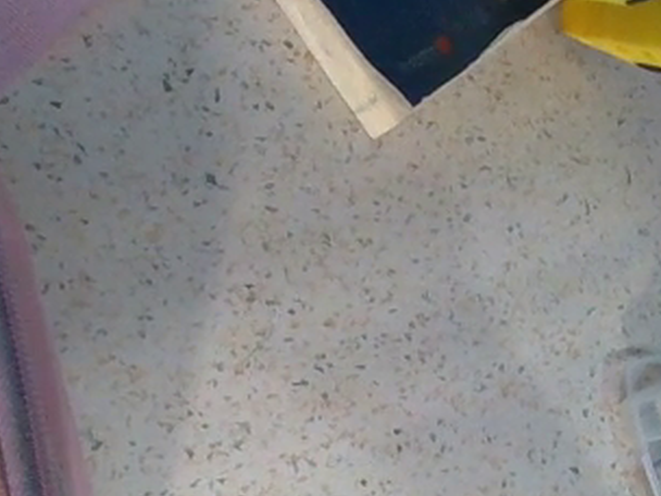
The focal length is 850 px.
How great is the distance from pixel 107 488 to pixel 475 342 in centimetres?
13.8

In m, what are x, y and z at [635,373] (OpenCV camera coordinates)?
(0.124, 0.051, 0.334)

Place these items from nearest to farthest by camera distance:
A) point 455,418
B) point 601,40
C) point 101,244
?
point 101,244, point 455,418, point 601,40

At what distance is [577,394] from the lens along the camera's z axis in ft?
1.040

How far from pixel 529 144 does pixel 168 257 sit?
0.158 metres

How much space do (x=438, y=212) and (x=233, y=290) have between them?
0.087 meters

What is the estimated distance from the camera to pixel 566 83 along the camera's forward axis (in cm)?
35.8

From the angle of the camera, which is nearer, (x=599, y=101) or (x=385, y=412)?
(x=385, y=412)

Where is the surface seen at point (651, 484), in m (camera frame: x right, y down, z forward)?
(0.128, 0.094, 0.324)

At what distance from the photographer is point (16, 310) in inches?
5.94

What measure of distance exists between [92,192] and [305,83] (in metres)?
0.084

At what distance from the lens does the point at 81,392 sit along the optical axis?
0.230 m

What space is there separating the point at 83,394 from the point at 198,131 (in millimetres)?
88

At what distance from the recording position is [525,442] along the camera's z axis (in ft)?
0.982

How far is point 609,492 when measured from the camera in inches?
12.29

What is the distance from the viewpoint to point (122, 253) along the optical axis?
0.246 meters

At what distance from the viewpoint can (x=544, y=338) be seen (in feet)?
1.037

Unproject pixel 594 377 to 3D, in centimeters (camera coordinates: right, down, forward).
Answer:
(10.4, 5.1, 32.4)

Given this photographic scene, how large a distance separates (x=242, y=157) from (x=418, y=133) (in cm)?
7.2

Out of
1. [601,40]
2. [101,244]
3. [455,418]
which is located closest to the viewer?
[101,244]

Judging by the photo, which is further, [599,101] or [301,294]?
[599,101]

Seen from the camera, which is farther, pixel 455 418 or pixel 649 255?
pixel 649 255

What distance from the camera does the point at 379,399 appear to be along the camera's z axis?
0.900ft
